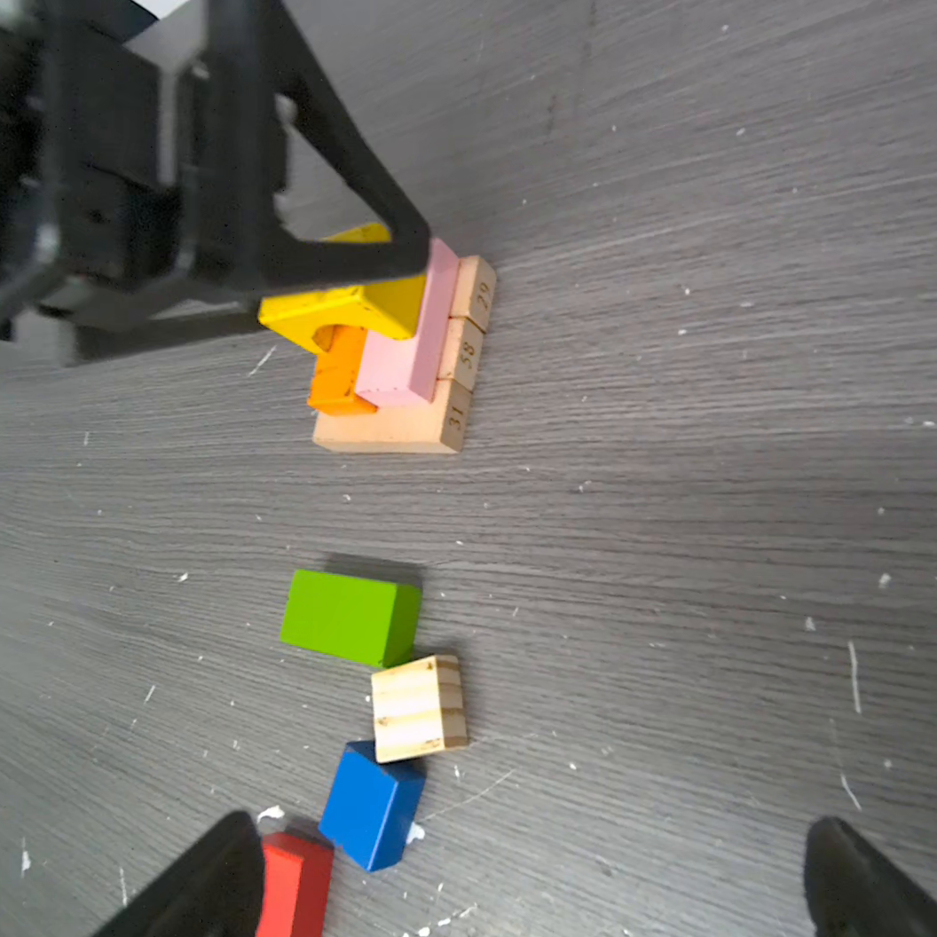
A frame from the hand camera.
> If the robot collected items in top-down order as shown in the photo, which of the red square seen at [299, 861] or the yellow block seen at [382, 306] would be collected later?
the red square
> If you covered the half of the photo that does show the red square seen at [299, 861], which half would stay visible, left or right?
right
